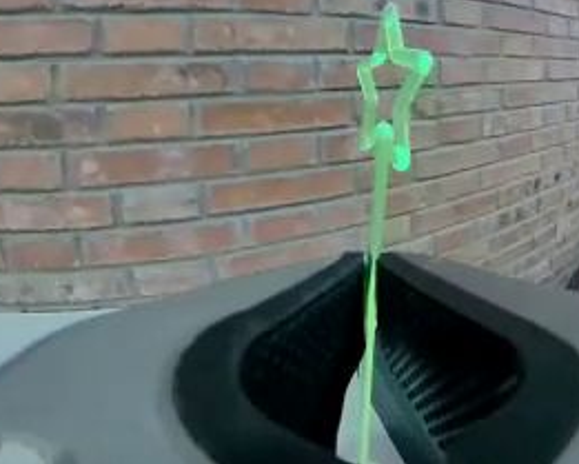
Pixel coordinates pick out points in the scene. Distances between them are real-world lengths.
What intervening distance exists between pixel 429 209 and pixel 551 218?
1.647ft

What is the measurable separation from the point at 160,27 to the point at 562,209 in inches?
43.28

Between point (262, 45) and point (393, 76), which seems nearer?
point (262, 45)

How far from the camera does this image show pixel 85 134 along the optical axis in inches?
16.47

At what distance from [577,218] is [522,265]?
1.009 feet

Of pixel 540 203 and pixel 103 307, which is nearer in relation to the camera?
pixel 103 307

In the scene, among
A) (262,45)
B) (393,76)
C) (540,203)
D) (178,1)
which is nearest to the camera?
(178,1)

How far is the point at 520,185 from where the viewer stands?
70.7cm

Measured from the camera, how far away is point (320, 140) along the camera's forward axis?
1.667 feet

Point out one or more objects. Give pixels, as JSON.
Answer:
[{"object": "star", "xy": [398, 87]}, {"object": "stick", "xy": [373, 263]}]

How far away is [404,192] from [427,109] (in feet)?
0.521

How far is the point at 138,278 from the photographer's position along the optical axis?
52.6 cm

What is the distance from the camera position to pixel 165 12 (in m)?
0.371

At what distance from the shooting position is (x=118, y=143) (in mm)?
434

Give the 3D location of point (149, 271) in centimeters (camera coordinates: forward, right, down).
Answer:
(52.6, -20.7, 6.6)

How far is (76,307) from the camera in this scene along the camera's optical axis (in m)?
0.522

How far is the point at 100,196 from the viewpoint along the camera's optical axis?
45.9cm

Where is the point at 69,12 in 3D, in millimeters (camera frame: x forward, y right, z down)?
(342, -300, -246)
